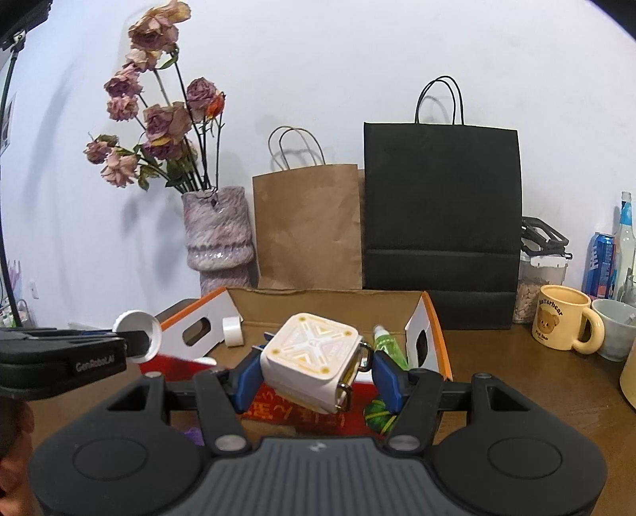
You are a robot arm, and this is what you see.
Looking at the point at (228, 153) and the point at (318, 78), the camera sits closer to the point at (318, 78).
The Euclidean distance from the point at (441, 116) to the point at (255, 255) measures 47 cm.
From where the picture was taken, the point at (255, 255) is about 61 cm away.
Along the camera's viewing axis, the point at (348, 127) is 50 cm out.
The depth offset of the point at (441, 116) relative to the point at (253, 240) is -14 cm.
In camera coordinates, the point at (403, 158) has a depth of 40 cm.
